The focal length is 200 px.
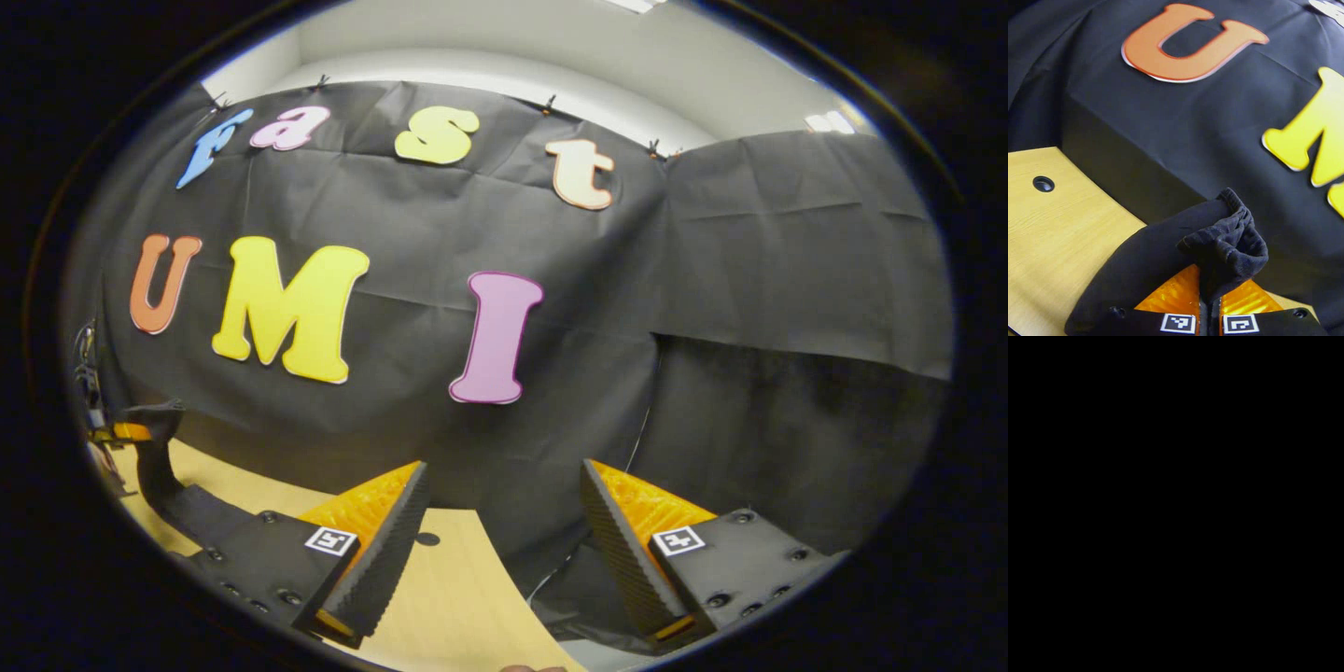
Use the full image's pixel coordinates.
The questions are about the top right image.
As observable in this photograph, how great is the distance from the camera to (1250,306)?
0.068 m

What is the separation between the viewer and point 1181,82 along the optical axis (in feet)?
1.186

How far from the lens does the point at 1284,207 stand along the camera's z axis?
34.9 cm

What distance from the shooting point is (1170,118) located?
1.234 ft

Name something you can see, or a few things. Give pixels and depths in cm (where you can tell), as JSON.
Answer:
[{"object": "booth wall", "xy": [1204, 122], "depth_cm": 36.2}, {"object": "bunched jeans", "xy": [1193, 241]}]

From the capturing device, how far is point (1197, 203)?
1.286ft

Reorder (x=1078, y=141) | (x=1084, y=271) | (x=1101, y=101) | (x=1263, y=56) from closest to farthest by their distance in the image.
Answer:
(x=1084, y=271) < (x=1263, y=56) < (x=1101, y=101) < (x=1078, y=141)

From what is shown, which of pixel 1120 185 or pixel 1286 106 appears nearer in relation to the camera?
pixel 1286 106

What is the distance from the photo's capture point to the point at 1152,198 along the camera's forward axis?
42.9 centimetres

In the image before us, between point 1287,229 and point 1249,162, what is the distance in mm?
199

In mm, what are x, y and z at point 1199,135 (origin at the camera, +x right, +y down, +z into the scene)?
(43, -73, 367)

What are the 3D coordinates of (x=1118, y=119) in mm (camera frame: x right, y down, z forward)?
(-131, -123, 401)

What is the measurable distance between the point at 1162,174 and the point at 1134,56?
32.6cm

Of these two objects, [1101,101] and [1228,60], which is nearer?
[1228,60]

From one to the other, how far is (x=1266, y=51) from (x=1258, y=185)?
0.342m

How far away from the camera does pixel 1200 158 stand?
1.221ft

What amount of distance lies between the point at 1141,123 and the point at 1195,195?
0.204 metres

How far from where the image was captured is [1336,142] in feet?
0.983
